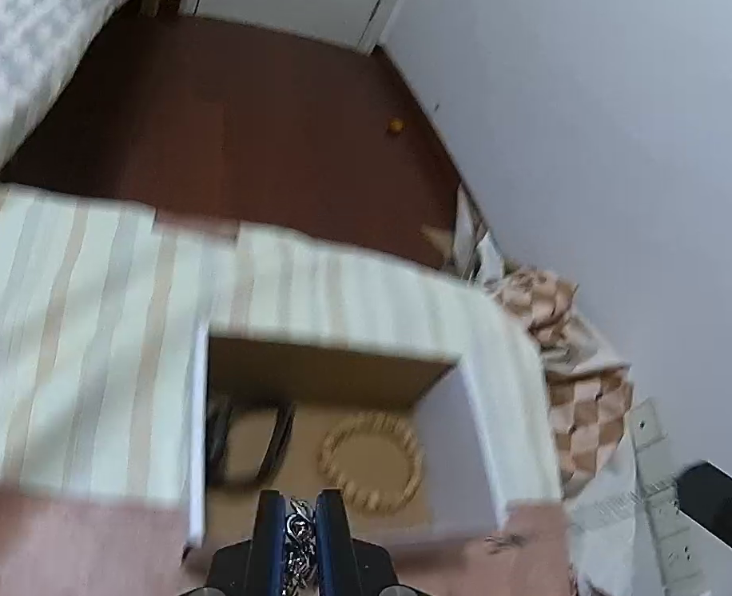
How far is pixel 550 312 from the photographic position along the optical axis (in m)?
0.800

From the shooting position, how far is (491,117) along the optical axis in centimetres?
141.8

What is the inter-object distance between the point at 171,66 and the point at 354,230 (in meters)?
0.907

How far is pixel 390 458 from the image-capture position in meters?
0.337

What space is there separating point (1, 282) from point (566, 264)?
1.097 meters

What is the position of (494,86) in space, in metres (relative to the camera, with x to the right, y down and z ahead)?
(0.413, -0.666, 1.405)

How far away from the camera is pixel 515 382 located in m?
0.440

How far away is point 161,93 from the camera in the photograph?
132.7 cm

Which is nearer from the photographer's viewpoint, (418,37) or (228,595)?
(228,595)

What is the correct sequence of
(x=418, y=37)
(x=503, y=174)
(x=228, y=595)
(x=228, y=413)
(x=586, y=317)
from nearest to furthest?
(x=228, y=595) → (x=228, y=413) → (x=586, y=317) → (x=503, y=174) → (x=418, y=37)

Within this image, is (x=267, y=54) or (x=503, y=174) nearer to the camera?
(x=503, y=174)

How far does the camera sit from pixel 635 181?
0.921 m

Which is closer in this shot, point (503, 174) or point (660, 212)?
point (660, 212)

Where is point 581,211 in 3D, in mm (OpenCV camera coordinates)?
(508, -215, 1068)

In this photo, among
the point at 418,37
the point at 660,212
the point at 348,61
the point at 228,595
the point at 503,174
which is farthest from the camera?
the point at 348,61

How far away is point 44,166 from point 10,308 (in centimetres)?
90.7

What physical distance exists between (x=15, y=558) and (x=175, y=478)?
0.362ft

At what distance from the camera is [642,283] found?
2.917ft

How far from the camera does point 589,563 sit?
0.651 metres

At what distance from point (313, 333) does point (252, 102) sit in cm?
132.9

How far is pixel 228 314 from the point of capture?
0.352 m

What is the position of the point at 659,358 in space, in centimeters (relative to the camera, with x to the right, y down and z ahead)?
(57.4, 9.2, 82.4)

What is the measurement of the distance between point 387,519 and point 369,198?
1147 millimetres
